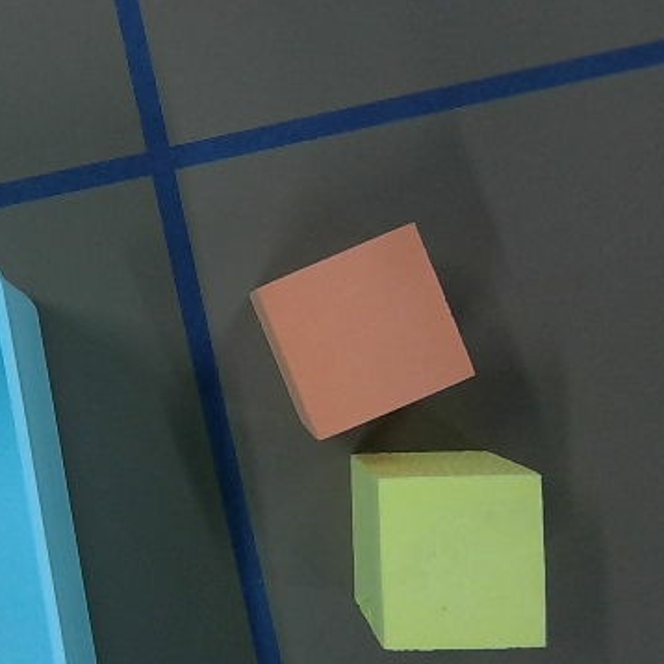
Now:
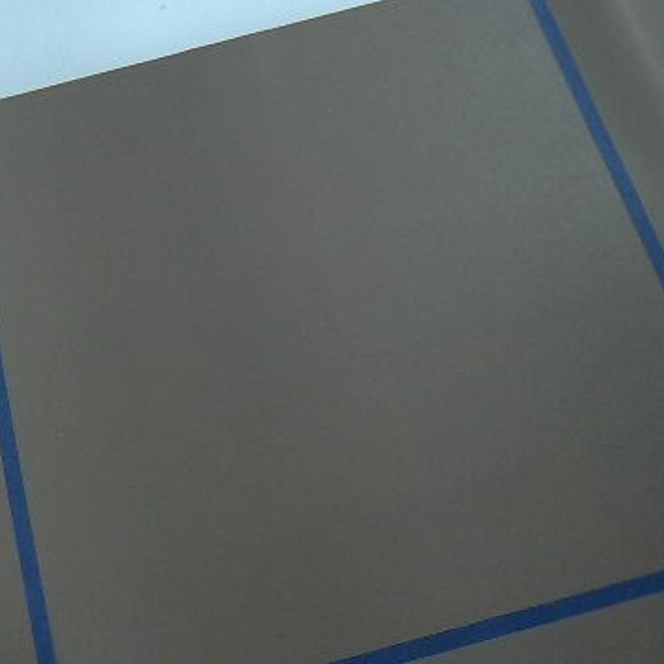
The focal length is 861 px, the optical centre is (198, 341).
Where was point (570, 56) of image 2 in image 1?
out of view
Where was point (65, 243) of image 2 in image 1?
out of view
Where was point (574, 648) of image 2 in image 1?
out of view
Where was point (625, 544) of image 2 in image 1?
out of view
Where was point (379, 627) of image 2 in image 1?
[556, 38]
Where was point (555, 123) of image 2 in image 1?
out of view
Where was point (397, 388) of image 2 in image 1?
out of view
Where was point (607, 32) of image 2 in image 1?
out of view
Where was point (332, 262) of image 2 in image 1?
out of view
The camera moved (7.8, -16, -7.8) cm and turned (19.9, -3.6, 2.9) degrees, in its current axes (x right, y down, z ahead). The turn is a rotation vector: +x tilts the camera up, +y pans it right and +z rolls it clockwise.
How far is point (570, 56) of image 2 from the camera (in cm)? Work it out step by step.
Same point in image 1: out of view, so can't triangulate
Depth: about 56.5 cm
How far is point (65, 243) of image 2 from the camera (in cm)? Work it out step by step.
Same point in image 1: out of view, so can't triangulate
Depth: about 54.8 cm
